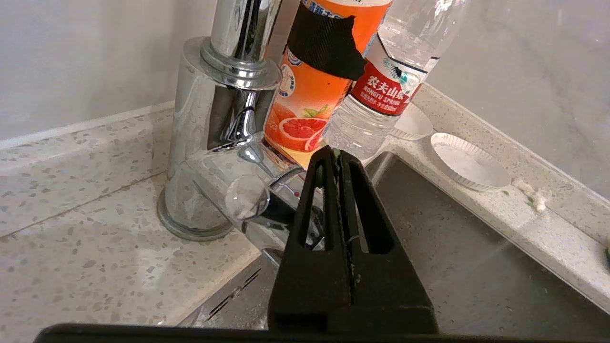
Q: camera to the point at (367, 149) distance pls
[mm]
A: 364 millimetres
